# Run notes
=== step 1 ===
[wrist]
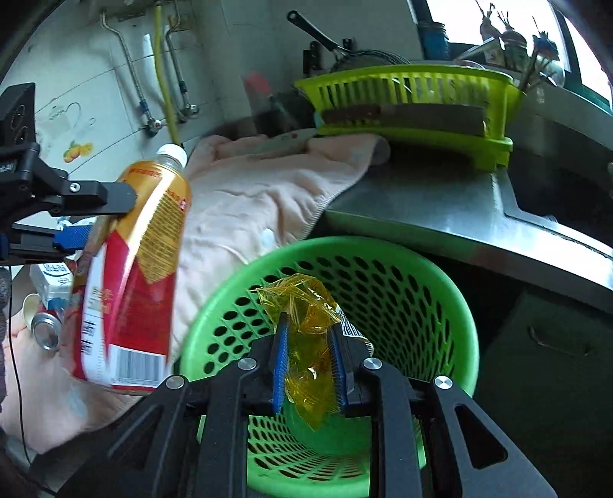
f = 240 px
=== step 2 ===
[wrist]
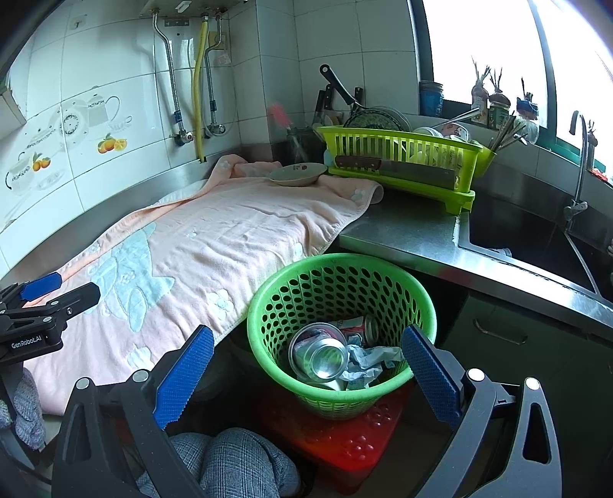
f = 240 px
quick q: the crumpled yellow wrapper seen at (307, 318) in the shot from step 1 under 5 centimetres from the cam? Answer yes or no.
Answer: No
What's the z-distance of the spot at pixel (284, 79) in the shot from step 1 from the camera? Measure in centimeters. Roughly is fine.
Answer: Around 66 centimetres.
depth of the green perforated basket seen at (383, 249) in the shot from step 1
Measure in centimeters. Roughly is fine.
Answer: It's about 25 centimetres away.
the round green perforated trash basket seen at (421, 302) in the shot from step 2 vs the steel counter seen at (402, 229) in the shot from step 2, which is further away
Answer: The steel counter.
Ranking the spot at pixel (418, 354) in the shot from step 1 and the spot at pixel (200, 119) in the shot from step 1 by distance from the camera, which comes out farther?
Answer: I'd go with the spot at pixel (200, 119) in the shot from step 1.
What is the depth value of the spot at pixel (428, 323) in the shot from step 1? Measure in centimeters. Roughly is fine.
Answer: Approximately 22 centimetres.
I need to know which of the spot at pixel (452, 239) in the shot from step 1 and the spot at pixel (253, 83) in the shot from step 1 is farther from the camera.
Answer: I think the spot at pixel (253, 83) in the shot from step 1.
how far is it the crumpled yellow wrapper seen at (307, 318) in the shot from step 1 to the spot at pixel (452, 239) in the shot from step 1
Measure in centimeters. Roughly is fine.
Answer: Estimated: 18 centimetres.
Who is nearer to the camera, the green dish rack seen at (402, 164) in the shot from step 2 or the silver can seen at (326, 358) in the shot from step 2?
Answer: Closer: the silver can
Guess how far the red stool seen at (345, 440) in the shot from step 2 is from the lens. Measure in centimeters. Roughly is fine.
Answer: Depth: 35 centimetres.
